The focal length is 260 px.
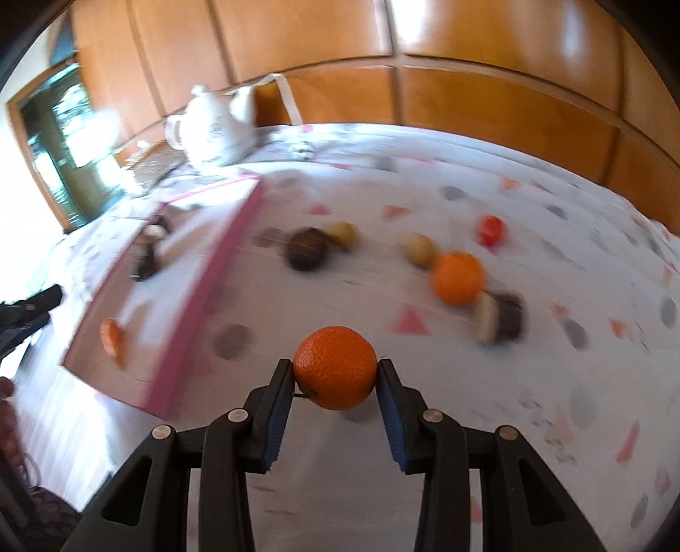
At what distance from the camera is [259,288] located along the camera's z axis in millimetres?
217

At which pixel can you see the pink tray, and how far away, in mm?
(203,297), 198 mm

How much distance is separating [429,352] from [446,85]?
1.321 ft

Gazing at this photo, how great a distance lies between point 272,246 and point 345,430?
18.2 centimetres

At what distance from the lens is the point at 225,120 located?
1.238 ft

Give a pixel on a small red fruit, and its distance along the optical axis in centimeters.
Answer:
[490,229], 20.8 centimeters

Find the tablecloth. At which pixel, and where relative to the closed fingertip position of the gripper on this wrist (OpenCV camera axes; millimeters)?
(545, 396), offset (143, 32, -5)

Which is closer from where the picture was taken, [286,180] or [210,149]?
[286,180]

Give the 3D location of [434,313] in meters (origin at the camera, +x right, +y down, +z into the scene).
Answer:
(0.073, 0.013, 0.181)

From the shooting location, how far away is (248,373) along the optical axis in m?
0.168

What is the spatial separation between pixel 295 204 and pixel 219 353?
193 mm

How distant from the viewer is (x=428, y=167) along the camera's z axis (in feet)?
0.925

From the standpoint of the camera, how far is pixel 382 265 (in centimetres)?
21.8

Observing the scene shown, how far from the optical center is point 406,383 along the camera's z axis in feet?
0.499

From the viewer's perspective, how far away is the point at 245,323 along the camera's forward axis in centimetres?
19.5

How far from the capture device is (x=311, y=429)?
141 mm

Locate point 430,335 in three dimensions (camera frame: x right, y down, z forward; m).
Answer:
(0.066, 0.027, 0.171)

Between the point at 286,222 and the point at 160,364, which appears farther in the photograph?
the point at 286,222

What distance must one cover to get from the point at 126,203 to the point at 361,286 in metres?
0.751

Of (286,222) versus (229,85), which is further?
(229,85)
